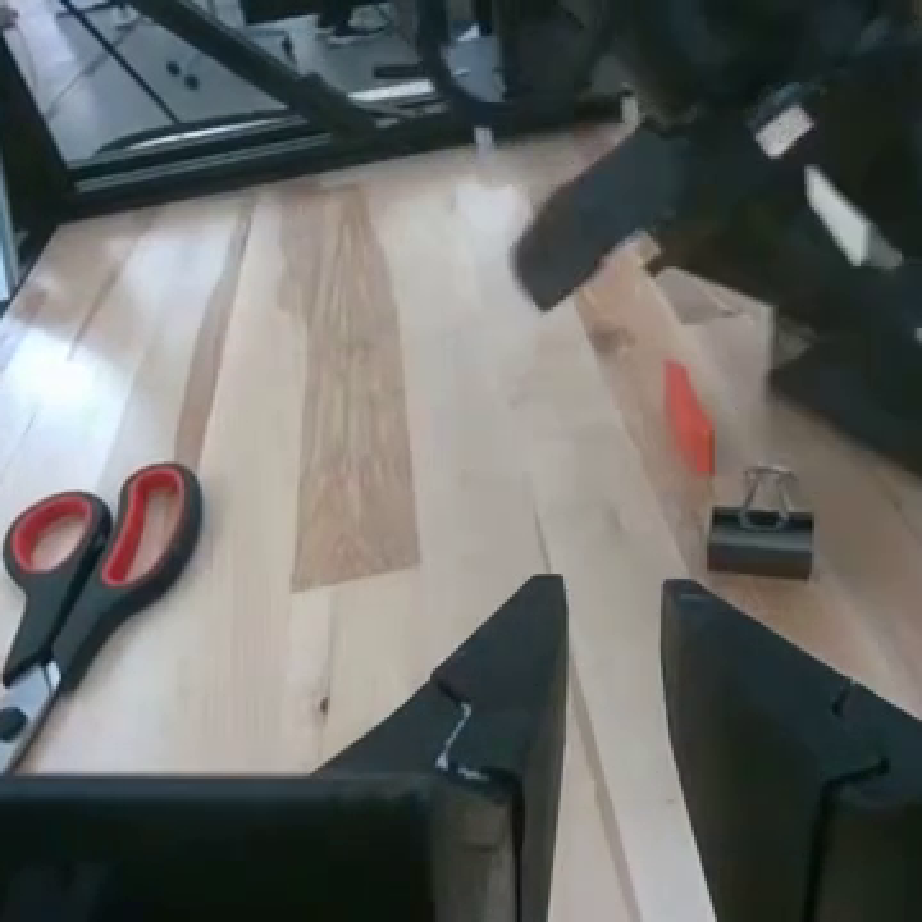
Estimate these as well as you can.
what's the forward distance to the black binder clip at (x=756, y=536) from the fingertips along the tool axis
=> 0.143 m in the pointing direction.
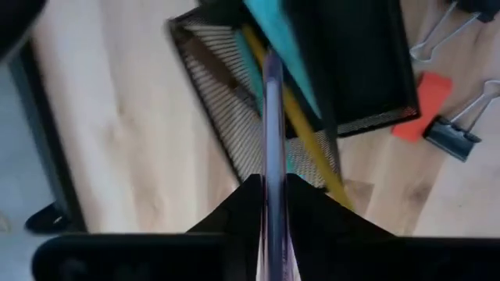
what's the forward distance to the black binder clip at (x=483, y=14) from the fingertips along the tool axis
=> 0.069 m in the pointing direction.
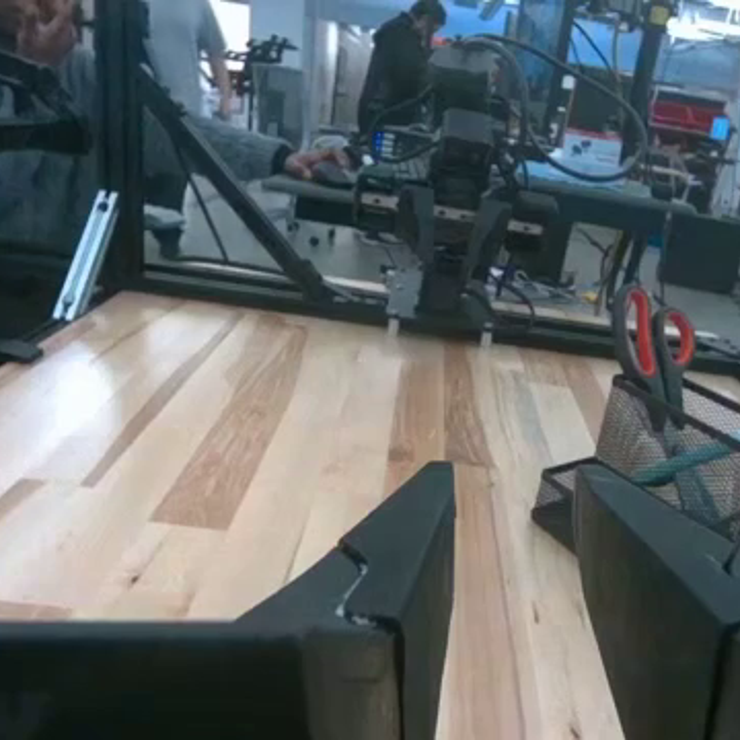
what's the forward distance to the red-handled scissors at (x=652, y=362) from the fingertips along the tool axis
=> 0.308 m in the pointing direction.
